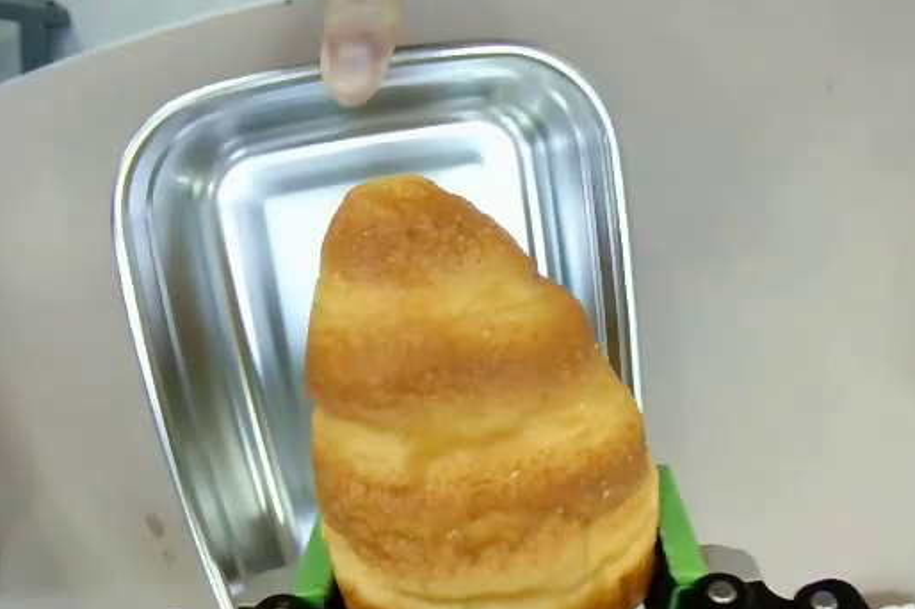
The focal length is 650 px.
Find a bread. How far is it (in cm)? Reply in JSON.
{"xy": [485, 474], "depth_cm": 9.4}
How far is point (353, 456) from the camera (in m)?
0.10
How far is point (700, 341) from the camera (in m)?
0.22
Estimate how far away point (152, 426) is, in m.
0.21
